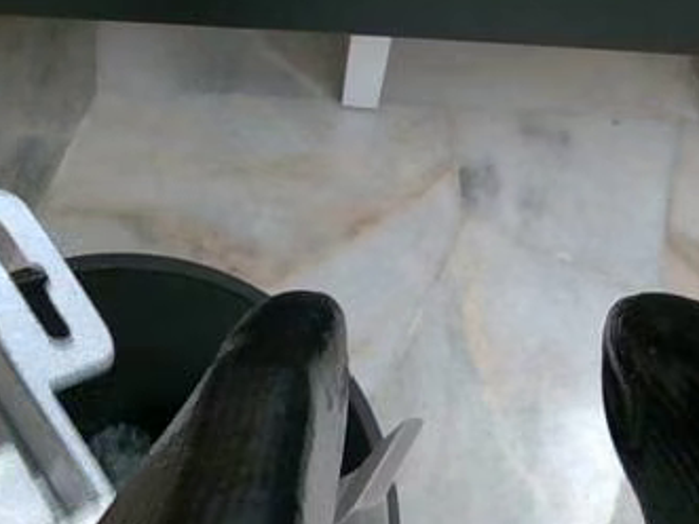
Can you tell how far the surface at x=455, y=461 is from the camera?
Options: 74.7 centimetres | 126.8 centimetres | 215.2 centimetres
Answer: 74.7 centimetres
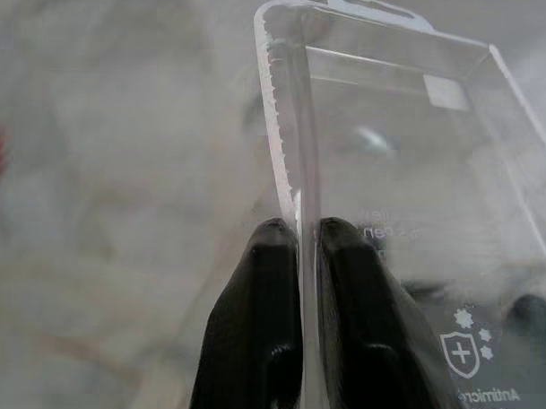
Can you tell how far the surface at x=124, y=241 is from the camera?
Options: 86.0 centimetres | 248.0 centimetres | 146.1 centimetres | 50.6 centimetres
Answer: 86.0 centimetres
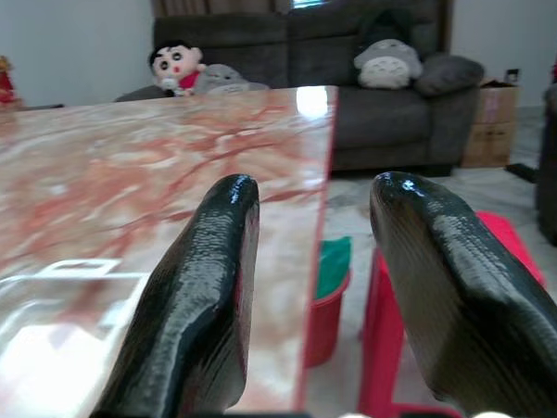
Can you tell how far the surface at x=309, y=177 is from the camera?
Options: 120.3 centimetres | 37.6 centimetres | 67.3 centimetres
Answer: 37.6 centimetres
